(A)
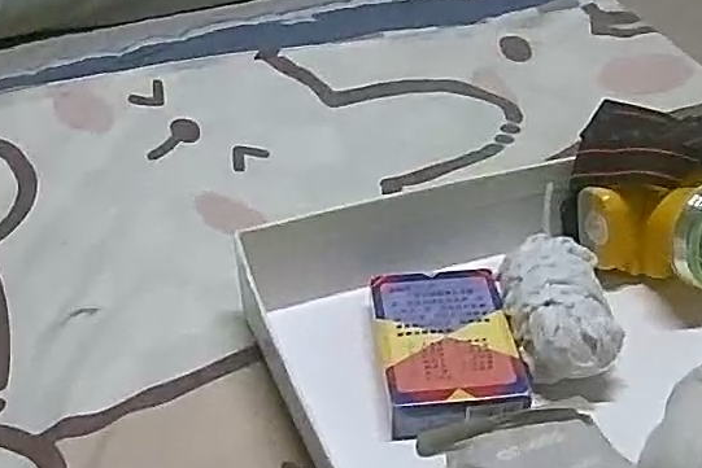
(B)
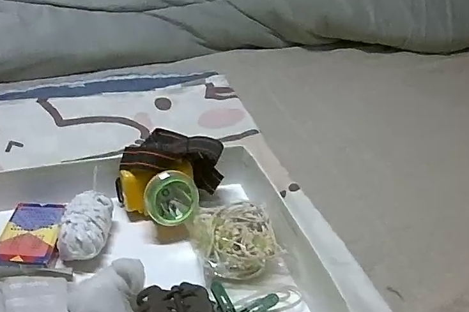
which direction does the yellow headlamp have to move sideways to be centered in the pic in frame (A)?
Left.

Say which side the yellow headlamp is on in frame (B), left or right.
Left.

